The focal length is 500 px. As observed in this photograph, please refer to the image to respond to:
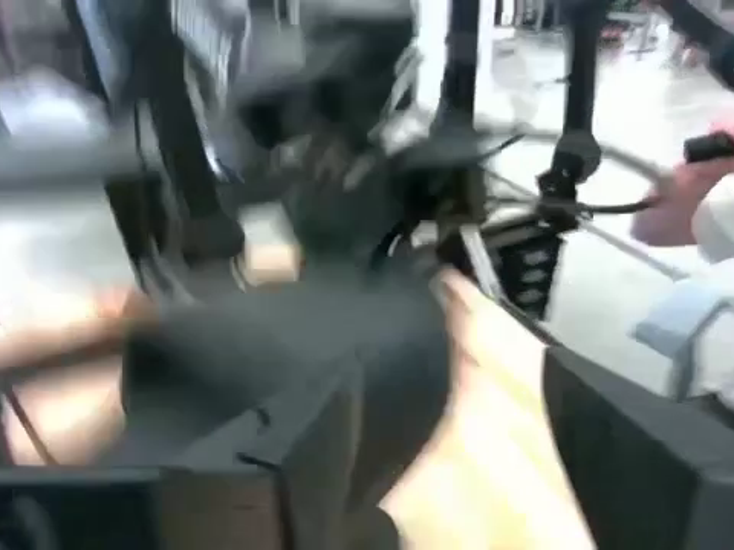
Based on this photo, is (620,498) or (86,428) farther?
(86,428)

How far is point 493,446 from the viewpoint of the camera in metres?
0.51

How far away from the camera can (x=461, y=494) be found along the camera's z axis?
0.47 metres

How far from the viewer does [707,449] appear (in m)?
0.06

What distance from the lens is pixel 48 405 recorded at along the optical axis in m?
0.62

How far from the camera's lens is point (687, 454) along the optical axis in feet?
0.19

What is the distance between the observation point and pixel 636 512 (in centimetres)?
6.6

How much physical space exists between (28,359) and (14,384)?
43mm

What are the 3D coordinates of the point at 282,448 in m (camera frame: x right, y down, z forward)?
(-0.010, 0.022, 0.063)

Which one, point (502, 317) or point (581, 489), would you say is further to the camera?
point (502, 317)

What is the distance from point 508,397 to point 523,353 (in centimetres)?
8.5

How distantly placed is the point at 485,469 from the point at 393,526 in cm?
11.7

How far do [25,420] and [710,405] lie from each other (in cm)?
75.1

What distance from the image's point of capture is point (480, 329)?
683 millimetres

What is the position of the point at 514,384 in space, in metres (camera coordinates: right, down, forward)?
(0.180, 0.133, 0.586)

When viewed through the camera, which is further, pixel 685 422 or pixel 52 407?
pixel 52 407

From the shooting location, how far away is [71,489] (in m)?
0.04

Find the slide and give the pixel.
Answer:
[297, 352]
